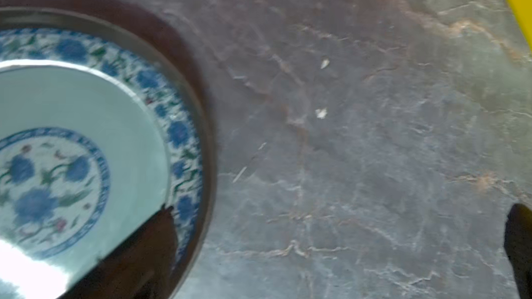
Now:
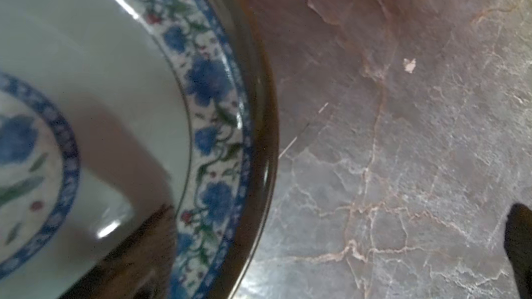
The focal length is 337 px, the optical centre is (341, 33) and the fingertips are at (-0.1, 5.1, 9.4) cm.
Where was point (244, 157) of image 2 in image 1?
[199, 178]
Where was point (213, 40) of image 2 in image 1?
[180, 109]
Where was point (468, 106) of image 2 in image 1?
[373, 138]
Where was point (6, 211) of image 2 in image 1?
[73, 208]
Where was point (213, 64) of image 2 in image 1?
[180, 123]
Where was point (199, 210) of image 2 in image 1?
[174, 214]
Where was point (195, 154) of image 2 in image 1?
[172, 178]
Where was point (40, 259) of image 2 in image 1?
[87, 238]
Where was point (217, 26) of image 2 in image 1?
[181, 101]
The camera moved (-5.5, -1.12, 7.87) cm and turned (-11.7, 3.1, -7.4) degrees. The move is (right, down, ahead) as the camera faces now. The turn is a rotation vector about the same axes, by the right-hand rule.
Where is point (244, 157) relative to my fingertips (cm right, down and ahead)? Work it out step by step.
Match in image 1: (199, 178)
Lens distortion: small, but non-square pixels can throw off triangulation
Depth ≈ 10.0 cm
Right of the camera ≈ -2.9 cm
Down from the camera ≈ 3.4 cm
Offset = (right, down, depth) - fingertips = (-2.9, 3.4, 10.0) - (-0.1, 5.1, 9.4) = (-2.8, -1.7, 0.6) cm
Between the fingers? maybe
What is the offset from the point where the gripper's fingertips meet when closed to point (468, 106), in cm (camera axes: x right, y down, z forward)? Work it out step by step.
Match in image 1: (373, 138)
Lens distortion: small
With the camera's turn undone = (373, 138) rotated by (11.7, -3.1, 7.4) degrees = (345, 68)
Parallax in x = 345 - 468 = -123 px
Pixels from centre = 345 - 341 = 4 px
Depth = (focal length · move right - pixels from centre · move ahead) / parallax = (337 · (-5.5) - 4 · 7.87) / (-123) = (-1853.5 - 31.48) / (-123) = -1884.98 / (-123) = 15.3 cm
Right of the camera ≈ 5.8 cm
Down from the camera ≈ 3.1 cm
Offset = (right, down, depth) - fingertips = (5.8, 3.1, 15.3) - (-0.1, 5.1, 9.4) = (5.9, -2.0, 5.9) cm
Between the fingers? no
